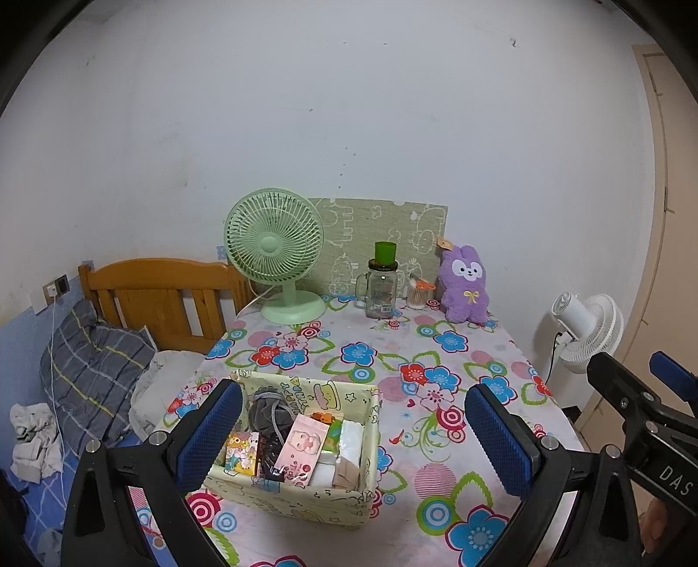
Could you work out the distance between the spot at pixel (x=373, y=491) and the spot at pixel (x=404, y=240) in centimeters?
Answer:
65.9 centimetres.
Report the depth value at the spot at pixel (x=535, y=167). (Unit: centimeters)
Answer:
60.4 centimetres.
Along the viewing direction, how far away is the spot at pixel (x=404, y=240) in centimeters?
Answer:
73.8 centimetres.
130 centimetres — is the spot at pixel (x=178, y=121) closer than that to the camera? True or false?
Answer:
True.
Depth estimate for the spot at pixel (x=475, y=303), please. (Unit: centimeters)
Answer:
64.8 centimetres.
